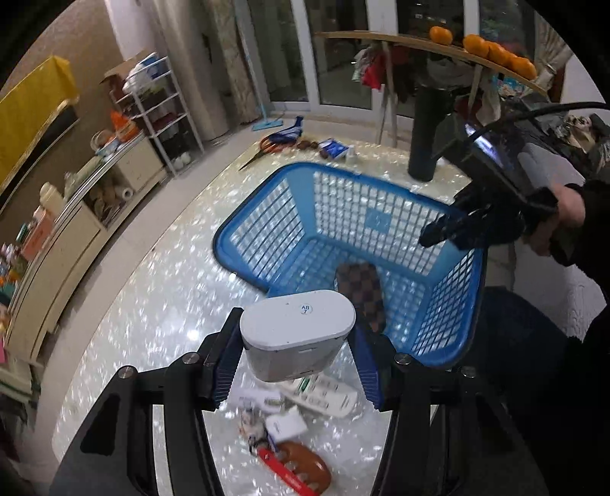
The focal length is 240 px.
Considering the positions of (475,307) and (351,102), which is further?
(351,102)

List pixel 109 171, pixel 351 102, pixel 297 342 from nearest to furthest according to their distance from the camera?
1. pixel 297 342
2. pixel 109 171
3. pixel 351 102

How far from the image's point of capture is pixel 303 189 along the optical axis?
32.9cm

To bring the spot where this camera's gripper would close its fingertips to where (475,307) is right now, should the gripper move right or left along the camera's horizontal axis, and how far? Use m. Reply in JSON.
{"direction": "right", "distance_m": 0.156}

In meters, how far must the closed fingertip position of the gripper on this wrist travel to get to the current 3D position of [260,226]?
0.192

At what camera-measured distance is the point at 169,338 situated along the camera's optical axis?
0.337 m

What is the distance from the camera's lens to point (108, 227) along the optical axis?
1.188 meters

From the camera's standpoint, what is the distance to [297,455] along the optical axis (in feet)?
0.680

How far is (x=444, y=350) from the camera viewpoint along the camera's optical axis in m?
0.170

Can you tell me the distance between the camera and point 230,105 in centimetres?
167.8

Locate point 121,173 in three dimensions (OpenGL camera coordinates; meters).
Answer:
(-1.177, 0.527, -1.157)

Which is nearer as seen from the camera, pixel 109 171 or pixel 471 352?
pixel 471 352

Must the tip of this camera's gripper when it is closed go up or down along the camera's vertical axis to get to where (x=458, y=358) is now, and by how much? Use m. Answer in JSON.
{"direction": "down", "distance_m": 0.049}

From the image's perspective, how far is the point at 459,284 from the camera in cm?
21.9

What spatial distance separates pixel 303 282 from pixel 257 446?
0.247 metres

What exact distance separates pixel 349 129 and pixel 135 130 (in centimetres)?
151.5

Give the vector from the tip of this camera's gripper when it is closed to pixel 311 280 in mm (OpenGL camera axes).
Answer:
(17, -6, -221)

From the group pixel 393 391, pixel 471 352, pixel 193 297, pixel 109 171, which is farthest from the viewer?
pixel 109 171

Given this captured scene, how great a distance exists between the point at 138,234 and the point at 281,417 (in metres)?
1.429

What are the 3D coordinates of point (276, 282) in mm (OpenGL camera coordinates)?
(-36, -45, -357)

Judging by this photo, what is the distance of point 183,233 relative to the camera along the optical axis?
471 mm

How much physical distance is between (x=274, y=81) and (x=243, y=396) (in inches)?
88.74

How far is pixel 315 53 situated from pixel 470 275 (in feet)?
6.162

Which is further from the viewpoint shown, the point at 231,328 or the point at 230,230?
the point at 230,230

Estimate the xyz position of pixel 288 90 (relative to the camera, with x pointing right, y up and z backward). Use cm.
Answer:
(-9.8, 143.5, -172.3)

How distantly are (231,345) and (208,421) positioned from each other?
28.2 cm

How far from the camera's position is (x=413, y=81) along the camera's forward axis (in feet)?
2.170
